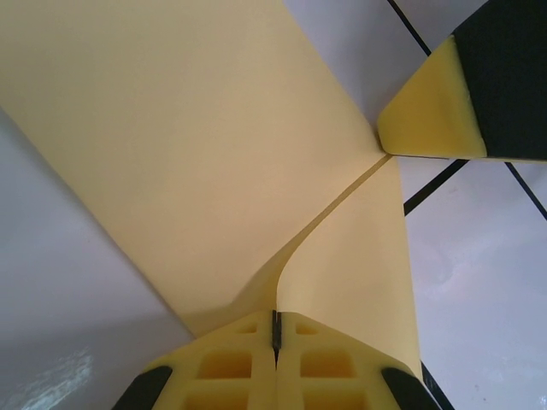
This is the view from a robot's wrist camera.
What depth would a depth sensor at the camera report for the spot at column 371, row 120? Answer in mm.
132
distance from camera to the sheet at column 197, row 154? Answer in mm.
105
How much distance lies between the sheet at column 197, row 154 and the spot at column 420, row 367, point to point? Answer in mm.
100
